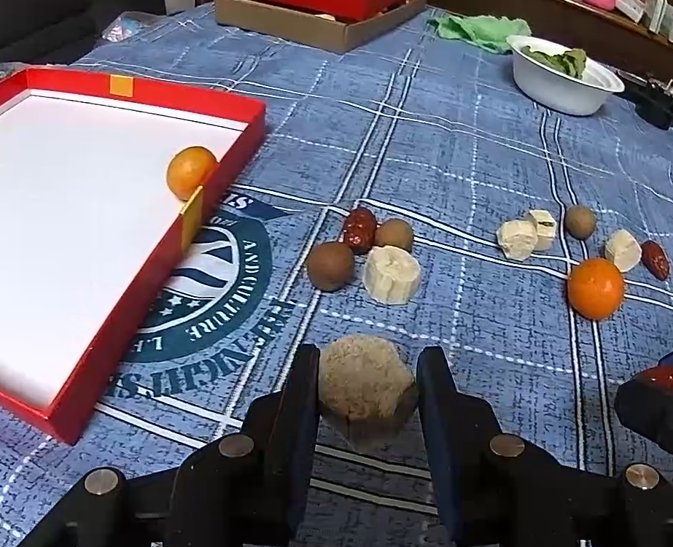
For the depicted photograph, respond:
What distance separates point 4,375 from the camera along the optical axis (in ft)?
0.53

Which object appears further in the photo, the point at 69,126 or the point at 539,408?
the point at 69,126

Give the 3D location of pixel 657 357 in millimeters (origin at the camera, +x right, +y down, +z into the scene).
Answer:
(187, 53, 212)

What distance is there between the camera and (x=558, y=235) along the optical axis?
28.3 centimetres

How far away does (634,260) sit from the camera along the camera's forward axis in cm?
25.6

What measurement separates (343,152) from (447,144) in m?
0.09

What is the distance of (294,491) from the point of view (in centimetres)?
7.6

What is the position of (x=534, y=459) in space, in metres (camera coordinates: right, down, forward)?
(0.037, 0.036, 0.074)

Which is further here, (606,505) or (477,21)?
(477,21)

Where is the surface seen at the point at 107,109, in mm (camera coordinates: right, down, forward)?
(-198, -137, 329)

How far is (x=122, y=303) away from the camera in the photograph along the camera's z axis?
0.18m

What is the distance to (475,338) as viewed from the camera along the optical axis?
0.22 m

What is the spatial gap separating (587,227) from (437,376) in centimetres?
22.9

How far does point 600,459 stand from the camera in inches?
6.65

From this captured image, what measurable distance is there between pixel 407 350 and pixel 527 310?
7.8 centimetres

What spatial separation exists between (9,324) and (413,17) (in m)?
0.67

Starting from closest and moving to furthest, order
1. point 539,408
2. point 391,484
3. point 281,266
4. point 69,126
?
point 391,484
point 539,408
point 281,266
point 69,126

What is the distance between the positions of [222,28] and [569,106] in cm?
44.0

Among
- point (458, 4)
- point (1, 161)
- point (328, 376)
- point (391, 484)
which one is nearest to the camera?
point (328, 376)

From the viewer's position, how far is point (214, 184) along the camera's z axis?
25.0 cm

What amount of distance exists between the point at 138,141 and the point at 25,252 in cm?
12.8

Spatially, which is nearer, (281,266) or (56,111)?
(281,266)

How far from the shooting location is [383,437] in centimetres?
11.3
